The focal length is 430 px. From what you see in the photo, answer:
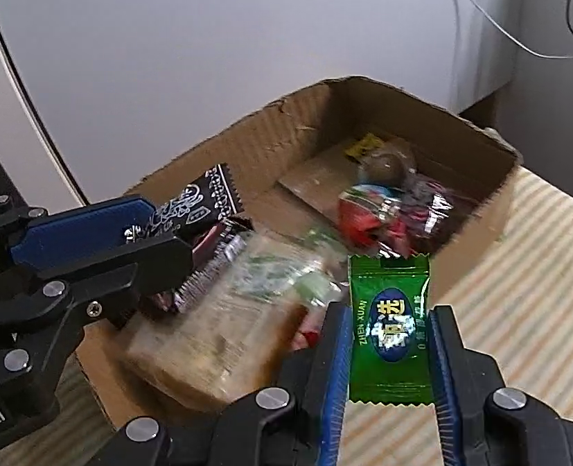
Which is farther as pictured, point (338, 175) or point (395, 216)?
point (338, 175)

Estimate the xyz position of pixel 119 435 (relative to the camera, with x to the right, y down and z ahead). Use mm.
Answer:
(-35, 39, 73)

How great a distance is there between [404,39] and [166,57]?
0.887 ft

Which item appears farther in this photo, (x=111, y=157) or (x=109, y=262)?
(x=111, y=157)

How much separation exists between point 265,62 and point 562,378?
33.3cm

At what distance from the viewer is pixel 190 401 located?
0.200 meters

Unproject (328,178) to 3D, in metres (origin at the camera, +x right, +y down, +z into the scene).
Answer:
(0.032, -0.041, 0.322)

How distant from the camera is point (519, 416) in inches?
2.62

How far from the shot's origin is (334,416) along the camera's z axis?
0.081m

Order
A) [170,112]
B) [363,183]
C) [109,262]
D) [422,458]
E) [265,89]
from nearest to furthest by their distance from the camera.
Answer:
1. [109,262]
2. [422,458]
3. [363,183]
4. [170,112]
5. [265,89]

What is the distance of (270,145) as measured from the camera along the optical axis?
320mm

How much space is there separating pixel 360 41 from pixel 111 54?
0.249m

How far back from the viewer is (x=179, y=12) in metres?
0.289

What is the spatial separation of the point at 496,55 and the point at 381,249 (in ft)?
1.637

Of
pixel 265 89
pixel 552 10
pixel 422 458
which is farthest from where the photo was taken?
pixel 552 10

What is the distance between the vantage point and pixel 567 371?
0.623 ft

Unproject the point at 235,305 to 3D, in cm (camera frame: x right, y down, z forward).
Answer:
(-2.8, 3.8, 22.7)

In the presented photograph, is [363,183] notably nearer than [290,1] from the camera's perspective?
Yes

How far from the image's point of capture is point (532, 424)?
0.209ft

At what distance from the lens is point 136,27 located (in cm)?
27.7

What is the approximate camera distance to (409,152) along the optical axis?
0.304 meters

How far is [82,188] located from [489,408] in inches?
13.01

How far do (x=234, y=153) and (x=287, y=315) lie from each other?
0.139 m
